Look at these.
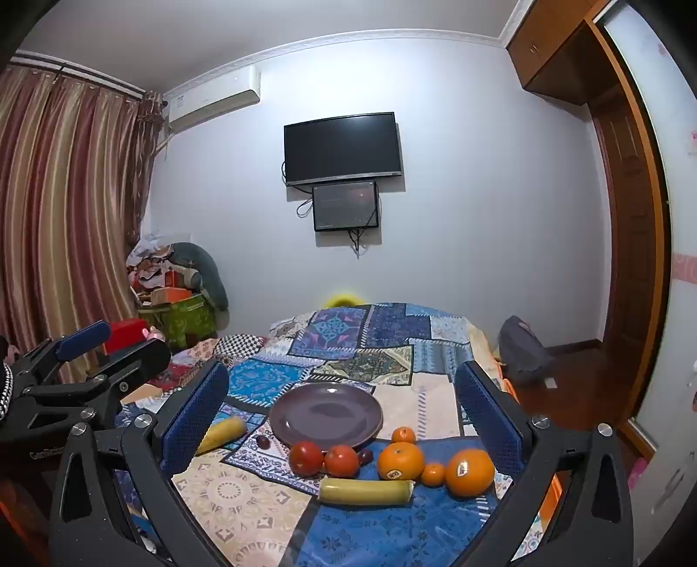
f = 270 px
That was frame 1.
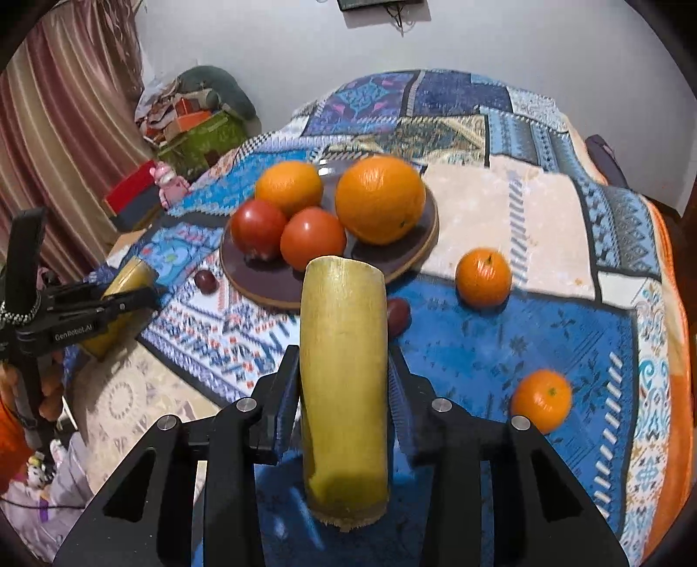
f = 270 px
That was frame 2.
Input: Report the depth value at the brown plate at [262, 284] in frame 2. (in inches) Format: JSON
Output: {"estimate_in": 7.9}
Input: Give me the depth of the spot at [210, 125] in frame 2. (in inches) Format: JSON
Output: {"estimate_in": 48.1}
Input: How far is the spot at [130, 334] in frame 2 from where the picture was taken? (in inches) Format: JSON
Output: {"estimate_in": 7.3}
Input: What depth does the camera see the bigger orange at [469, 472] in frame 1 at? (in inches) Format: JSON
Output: {"estimate_in": 9.5}
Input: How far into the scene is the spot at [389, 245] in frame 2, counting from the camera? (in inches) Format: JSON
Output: {"estimate_in": 7.9}
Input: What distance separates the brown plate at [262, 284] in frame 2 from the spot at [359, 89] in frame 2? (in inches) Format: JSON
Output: {"estimate_in": 21.6}
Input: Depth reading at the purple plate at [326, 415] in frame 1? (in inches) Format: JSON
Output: {"estimate_in": 17.7}
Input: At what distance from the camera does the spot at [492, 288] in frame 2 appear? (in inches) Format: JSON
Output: {"estimate_in": 5.5}
